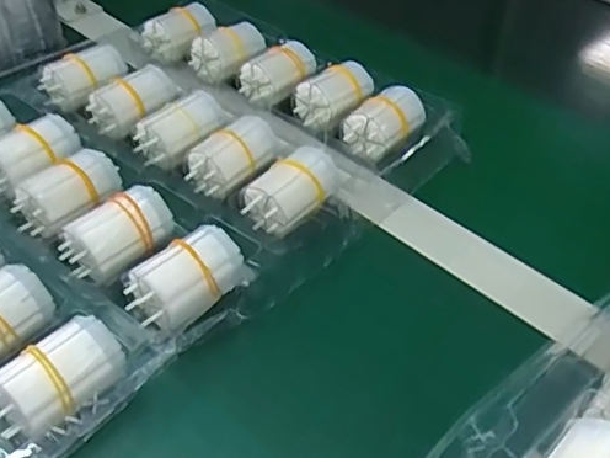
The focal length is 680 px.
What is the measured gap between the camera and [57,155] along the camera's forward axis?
43.0 cm

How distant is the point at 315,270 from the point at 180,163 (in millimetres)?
119

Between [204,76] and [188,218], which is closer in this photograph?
[188,218]

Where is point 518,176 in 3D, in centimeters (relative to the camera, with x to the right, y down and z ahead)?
(44.8, -11.0, 144.4)

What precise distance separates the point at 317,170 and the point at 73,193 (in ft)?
0.49

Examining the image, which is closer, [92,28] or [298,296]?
[298,296]

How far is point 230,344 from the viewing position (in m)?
0.37

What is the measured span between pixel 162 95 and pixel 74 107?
0.219 feet

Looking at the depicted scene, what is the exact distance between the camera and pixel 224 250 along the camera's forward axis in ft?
1.24

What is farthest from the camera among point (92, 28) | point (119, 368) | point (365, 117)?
point (92, 28)

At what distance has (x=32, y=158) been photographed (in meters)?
0.42

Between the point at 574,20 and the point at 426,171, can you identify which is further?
the point at 574,20

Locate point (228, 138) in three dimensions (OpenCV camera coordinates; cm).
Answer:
(-4.9, -5.8, 43.9)

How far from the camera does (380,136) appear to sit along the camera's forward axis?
18.60 inches

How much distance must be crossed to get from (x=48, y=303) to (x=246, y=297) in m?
0.10

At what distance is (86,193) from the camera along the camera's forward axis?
0.41m

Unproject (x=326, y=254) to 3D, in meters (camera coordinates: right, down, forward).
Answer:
(0.013, 0.015, 0.415)

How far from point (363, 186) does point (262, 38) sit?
192mm

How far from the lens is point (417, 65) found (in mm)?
1456

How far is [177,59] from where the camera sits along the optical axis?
0.55 metres

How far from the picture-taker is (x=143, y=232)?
1.286 feet

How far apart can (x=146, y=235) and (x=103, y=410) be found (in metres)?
0.11

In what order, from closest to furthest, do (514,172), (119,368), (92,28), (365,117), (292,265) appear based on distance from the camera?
(119,368), (292,265), (365,117), (92,28), (514,172)
